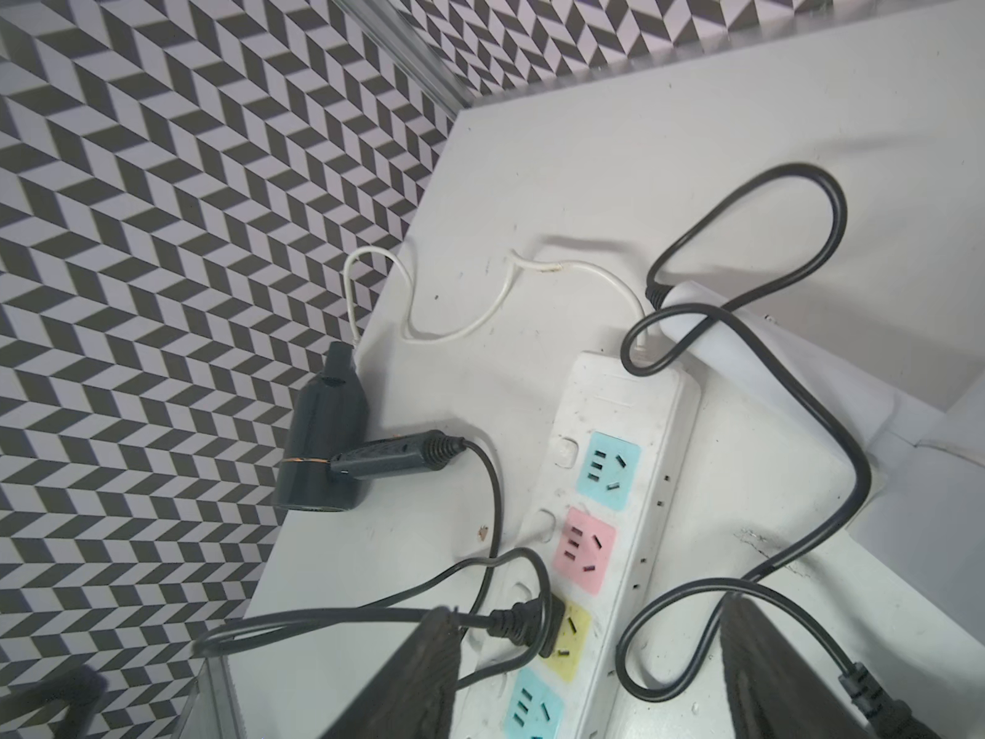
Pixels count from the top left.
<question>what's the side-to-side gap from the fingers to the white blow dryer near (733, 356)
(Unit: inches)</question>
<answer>right by 3.1 inches</answer>
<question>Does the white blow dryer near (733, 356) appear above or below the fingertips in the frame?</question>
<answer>above</answer>
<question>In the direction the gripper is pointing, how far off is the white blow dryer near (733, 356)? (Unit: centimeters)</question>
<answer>about 11.8 centimeters</answer>
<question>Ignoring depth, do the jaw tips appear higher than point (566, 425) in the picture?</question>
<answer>no</answer>
